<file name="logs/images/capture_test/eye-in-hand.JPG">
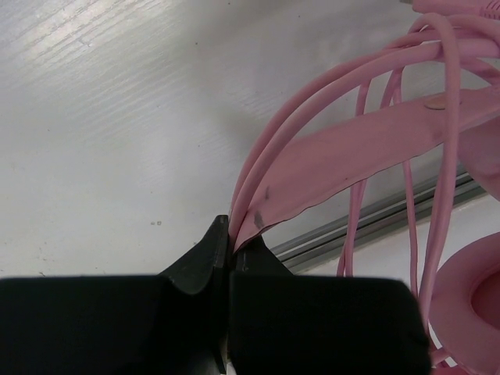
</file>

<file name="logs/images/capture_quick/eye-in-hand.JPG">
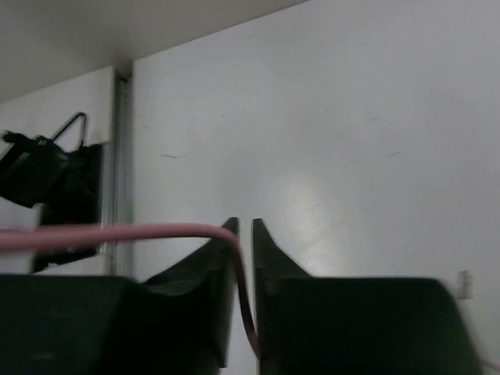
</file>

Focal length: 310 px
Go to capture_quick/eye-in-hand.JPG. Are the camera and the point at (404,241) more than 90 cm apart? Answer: No
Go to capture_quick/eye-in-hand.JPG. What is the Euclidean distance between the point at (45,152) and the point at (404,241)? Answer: Looks like 44.5 cm.
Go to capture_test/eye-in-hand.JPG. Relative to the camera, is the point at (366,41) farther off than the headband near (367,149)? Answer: Yes
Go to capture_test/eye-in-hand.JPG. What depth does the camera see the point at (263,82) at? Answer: About 19.9 cm.
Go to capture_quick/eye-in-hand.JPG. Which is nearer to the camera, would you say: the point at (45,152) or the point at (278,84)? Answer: The point at (45,152), I think.
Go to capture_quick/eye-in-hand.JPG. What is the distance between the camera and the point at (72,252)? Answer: Close to 44.6 cm.
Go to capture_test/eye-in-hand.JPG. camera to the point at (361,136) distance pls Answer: 11.2 cm, roughly.
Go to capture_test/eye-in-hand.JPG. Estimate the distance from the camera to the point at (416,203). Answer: The depth is 28.6 cm.
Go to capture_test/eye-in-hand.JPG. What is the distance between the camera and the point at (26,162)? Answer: The point at (26,162) sits about 20.7 cm away.
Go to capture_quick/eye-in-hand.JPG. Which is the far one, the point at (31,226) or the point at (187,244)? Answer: The point at (31,226) is the more distant one.
